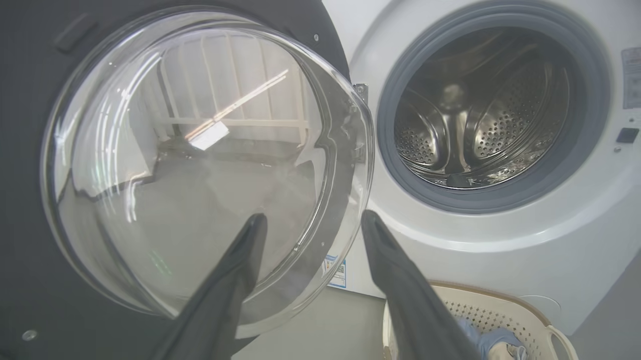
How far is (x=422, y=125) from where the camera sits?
76.7 centimetres

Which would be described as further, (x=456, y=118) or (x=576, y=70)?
(x=456, y=118)

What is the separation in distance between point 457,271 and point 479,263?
4.9 cm

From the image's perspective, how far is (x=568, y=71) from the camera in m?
0.35

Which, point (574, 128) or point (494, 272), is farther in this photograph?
point (494, 272)

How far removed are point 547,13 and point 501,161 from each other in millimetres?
492

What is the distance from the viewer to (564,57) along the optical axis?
1.092 ft

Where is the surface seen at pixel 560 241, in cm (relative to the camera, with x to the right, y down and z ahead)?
(43.4, 8.9, 42.6)

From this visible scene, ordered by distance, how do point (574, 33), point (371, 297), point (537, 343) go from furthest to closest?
point (371, 297)
point (537, 343)
point (574, 33)

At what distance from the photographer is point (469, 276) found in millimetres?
525

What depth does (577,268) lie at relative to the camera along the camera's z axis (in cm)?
43.9

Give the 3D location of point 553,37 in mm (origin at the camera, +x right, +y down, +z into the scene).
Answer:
(325, -216, 321)

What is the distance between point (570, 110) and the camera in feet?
1.23

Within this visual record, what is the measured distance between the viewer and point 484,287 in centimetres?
52.4

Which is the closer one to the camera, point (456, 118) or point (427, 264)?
point (427, 264)

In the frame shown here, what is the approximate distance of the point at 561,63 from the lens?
34.5 cm

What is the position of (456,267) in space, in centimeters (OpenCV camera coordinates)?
(29.5, 16.4, 52.5)

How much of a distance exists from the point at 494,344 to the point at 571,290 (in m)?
0.19

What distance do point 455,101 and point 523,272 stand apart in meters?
0.48

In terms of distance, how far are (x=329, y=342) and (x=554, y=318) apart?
498 millimetres

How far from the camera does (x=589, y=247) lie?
0.41 m

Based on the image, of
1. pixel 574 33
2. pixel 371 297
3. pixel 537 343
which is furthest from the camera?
pixel 371 297

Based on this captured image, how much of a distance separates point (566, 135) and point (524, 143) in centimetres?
35.1
